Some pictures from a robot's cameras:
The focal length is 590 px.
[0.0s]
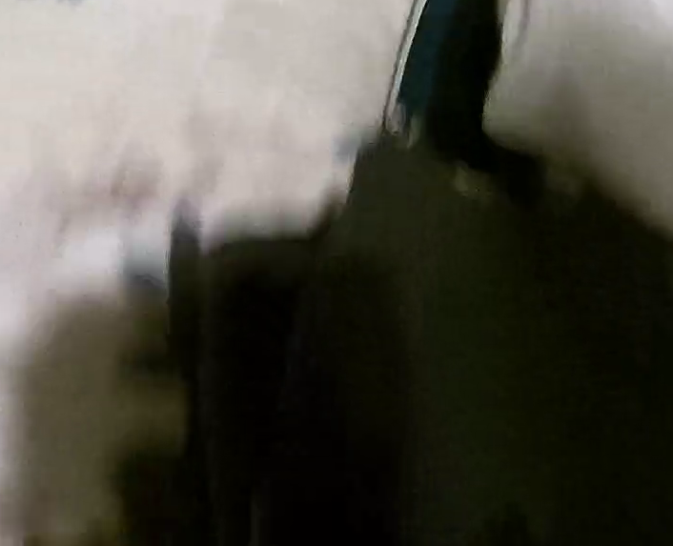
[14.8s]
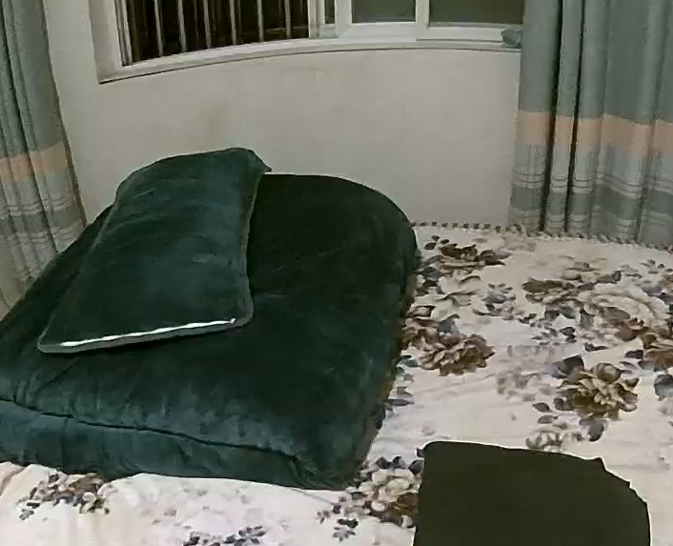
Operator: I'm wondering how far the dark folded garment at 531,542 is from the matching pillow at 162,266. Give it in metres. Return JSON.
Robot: {"value_m": 0.803}
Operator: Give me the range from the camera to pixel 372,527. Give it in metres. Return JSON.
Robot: {"value_m": 0.790}
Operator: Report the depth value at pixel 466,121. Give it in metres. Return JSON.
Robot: {"value_m": 1.721}
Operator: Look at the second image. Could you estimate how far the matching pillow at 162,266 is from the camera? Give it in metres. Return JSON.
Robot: {"value_m": 1.070}
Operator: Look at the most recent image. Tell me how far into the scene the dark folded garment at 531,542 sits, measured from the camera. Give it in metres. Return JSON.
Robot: {"value_m": 0.634}
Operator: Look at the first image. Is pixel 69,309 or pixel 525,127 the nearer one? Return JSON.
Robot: {"value": "pixel 69,309"}
